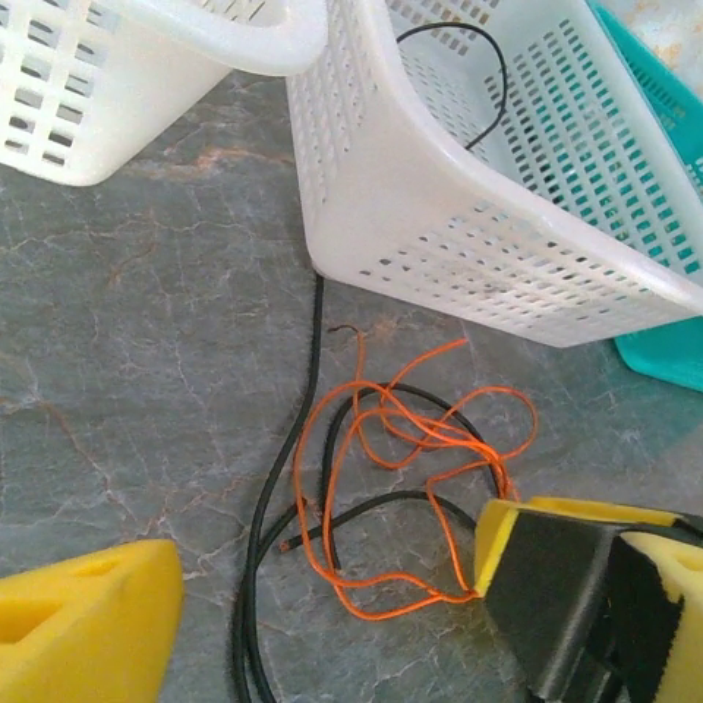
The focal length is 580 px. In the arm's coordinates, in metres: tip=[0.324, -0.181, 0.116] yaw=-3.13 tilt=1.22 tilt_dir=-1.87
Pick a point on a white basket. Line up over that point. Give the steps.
White basket: pixel (429, 223)
Going straight down, the gripper lands at: (159, 656)
Offset right in the picture ≈ 0.037 m
Offset up in the picture ≈ 0.133 m
Picture right, in the arm's axes = (cos(yaw), sin(yaw)) = (cos(-3.13), sin(-3.13)) = (-1.000, -0.012)
Picture up, in the arm's axes = (-sin(yaw), cos(yaw)) = (0.012, -1.000)
Move = offset right · picture right + offset up · picture up = 0.037 · (-1.000, -0.012) + 0.133 · (0.012, -1.000) = (-0.035, -0.133) m
Target = tip + move = (0.324, -0.181) + (-0.035, -0.133) = (0.289, -0.314) m
Distance to move = √((-0.035)² + (-0.133)²) = 0.138 m
Lined up before the move (within 0.02 m)? 0.138 ≥ 0.02, so no
